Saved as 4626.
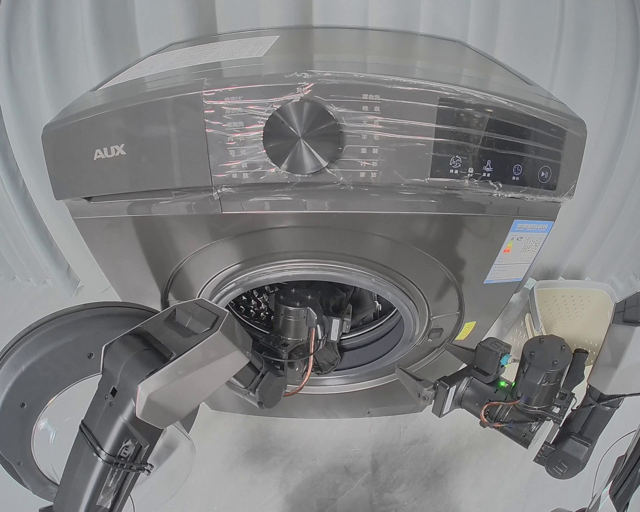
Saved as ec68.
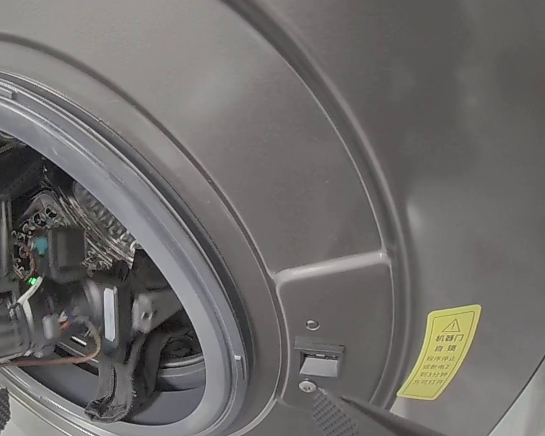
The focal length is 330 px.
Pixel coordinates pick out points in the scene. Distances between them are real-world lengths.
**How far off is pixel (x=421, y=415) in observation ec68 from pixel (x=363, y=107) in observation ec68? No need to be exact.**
about 14cm

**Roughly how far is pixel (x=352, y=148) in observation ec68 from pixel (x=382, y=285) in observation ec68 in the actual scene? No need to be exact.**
about 5cm

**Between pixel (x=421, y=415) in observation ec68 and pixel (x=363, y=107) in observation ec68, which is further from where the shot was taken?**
pixel (x=421, y=415) in observation ec68

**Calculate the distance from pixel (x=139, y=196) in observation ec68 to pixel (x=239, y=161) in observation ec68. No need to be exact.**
about 4cm

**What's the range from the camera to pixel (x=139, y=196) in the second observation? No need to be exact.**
about 11cm

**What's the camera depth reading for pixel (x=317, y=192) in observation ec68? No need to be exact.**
about 10cm

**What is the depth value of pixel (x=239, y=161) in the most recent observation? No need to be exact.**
about 10cm

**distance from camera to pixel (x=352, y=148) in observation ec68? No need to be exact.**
about 9cm

